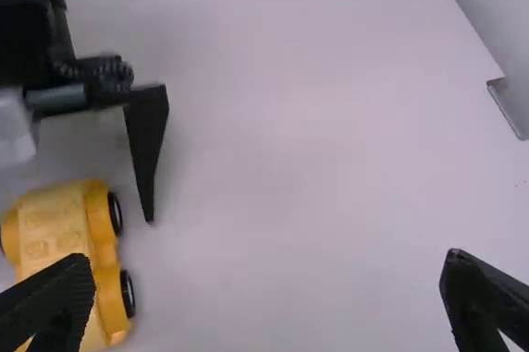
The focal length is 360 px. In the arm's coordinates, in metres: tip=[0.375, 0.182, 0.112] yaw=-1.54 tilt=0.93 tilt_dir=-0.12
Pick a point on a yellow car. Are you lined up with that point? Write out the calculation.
Yellow car: pixel (62, 220)
Spot straight below the gripper: (220, 300)
Error right in the picture ≈ -0.090 m
Error up in the picture ≈ 0.038 m
Picture right, in the arm's axes = (cos(yaw), sin(yaw)) = (cos(-1.54), sin(-1.54)) = (0.031, -1.000)
Picture up, in the arm's axes = (-sin(yaw), cos(yaw)) = (1.000, 0.031)
Move = error right * picture right + error up * picture up = -0.090 * (0.031, -1.000) + 0.038 * (1.000, 0.031) = (0.035, 0.091) m
Target = tip + move = (0.375, 0.182) + (0.035, 0.091) = (0.410, 0.273) m
Length of the move = sqrt(0.035^2 + 0.091^2) = 0.097 m
Lined up (within 0.02 m)? 0.097 >= 0.02, so no
